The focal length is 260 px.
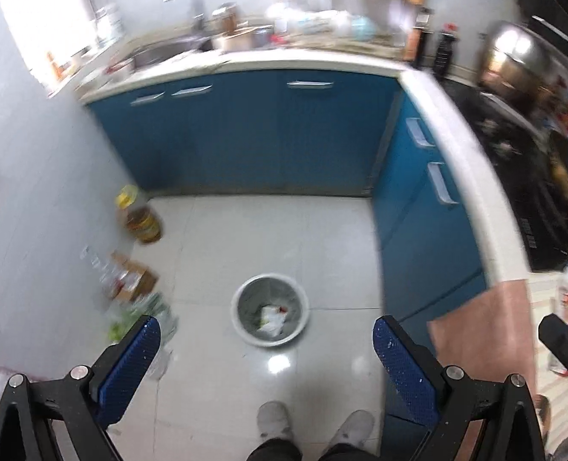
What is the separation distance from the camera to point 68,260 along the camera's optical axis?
726 mm

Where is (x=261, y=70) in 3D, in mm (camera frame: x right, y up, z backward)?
(-62, 519, -721)

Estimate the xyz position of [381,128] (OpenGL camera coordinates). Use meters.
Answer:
(0.382, 0.393, -0.896)

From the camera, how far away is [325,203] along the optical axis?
4.312ft

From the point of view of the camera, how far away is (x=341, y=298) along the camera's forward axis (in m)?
1.065

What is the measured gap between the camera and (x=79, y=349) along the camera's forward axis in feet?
2.336

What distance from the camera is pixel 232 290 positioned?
1.090m

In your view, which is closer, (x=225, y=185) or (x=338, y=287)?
(x=338, y=287)

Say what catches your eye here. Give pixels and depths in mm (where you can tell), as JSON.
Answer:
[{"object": "pale tiled floor", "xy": [246, 229], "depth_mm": 1248}, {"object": "brown cardboard box", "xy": [134, 278], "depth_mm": 970}, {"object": "clear liner", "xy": [270, 308]}, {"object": "white table", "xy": [306, 64], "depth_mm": 689}]

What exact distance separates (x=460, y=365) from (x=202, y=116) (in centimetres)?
108.0

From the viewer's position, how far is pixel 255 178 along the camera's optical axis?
1207mm

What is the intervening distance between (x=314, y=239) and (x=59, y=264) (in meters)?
1.098

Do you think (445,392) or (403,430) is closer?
(445,392)

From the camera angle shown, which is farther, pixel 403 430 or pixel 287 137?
pixel 287 137

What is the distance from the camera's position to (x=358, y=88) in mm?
759

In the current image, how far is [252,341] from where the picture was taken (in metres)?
0.739

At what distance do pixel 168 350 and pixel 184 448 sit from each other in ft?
1.495

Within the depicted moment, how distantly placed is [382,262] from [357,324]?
28.3 centimetres
